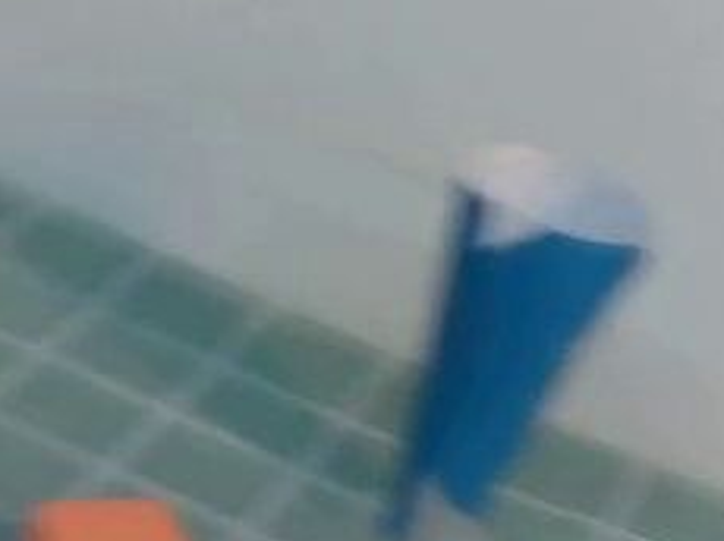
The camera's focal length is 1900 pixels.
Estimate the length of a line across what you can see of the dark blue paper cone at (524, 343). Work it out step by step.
True size ≈ 9.9 cm
Edges: (496, 483), (562, 163)
Apparent size = √((562 − 496)² + (483 − 163)²) = 327 px
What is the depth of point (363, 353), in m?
0.68
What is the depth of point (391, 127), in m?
0.65
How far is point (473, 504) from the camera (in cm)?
57.9
